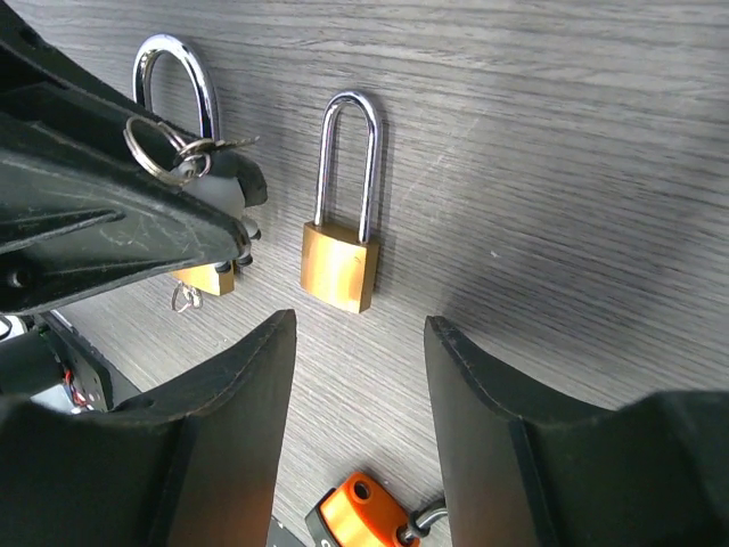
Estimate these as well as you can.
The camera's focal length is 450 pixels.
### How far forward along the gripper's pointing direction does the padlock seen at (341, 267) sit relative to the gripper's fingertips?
about 0.8 inches

